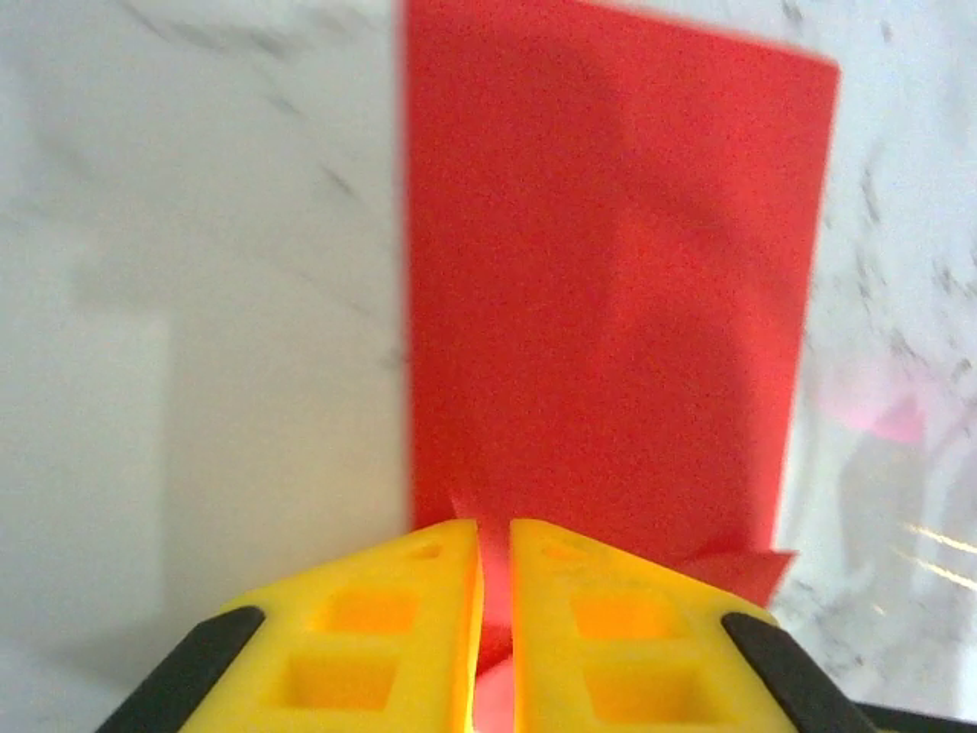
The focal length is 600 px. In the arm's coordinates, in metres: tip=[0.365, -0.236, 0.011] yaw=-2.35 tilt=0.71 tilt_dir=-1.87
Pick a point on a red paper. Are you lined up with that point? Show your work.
Red paper: pixel (615, 168)
Spot straight below the gripper: (490, 549)
Offset right in the picture: about 0.024 m
Offset up in the picture: about 0.060 m
Picture right, in the arm's axes = (cos(yaw), sin(yaw)) = (cos(-2.35), sin(-2.35)) = (-0.703, -0.711)
Picture up, in the arm's axes = (-sin(yaw), cos(yaw)) = (0.711, -0.703)
Move = offset right * picture right + offset up * picture up = 0.024 * (-0.703, -0.711) + 0.060 * (0.711, -0.703) = (0.026, -0.059) m
Target = tip + move = (0.365, -0.236) + (0.026, -0.059) = (0.391, -0.295) m
Length of the move = sqrt(0.026^2 + (-0.059)^2) = 0.064 m
Lined up (within 0.02 m)? 0.064 >= 0.02, so no
